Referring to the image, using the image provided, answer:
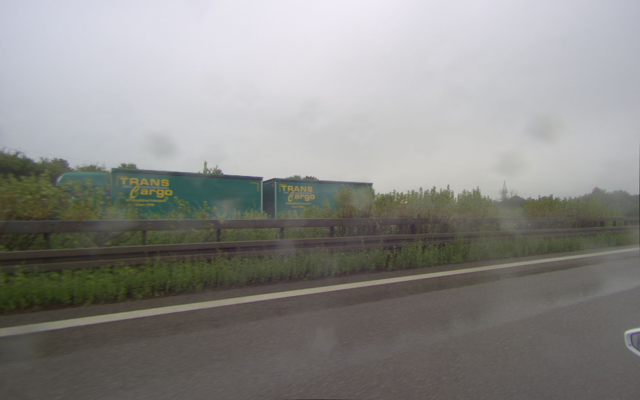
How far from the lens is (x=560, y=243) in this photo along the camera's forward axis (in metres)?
12.0

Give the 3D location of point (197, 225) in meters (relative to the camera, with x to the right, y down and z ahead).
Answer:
(-2.36, 0.43, 6.19)

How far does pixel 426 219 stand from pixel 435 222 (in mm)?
1208

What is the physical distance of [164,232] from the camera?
643 centimetres

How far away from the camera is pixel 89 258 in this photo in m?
5.13

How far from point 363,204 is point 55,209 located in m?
6.26

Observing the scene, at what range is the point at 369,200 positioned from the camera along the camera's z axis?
28.9 ft

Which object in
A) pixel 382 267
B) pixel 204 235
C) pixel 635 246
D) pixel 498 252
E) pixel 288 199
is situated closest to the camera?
pixel 204 235

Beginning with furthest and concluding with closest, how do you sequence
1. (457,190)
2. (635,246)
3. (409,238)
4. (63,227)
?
1. (635,246)
2. (457,190)
3. (409,238)
4. (63,227)

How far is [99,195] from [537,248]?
12.5 metres

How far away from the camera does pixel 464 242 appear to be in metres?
9.50

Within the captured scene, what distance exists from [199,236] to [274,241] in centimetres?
152

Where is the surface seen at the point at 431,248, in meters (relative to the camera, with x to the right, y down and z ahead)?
(2.84, 1.15, 8.53)

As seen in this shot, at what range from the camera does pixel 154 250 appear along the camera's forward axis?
5481 millimetres

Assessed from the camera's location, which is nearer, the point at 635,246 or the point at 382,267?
the point at 382,267

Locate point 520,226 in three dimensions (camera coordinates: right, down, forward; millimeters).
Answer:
(7437, 876, 12327)

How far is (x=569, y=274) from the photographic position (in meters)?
7.18

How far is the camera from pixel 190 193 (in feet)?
58.9

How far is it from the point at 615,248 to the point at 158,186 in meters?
19.9

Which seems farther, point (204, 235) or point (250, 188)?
point (250, 188)

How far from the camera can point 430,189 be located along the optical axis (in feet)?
30.7

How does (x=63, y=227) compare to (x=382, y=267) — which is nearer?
(x=63, y=227)

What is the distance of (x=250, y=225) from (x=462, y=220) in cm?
627
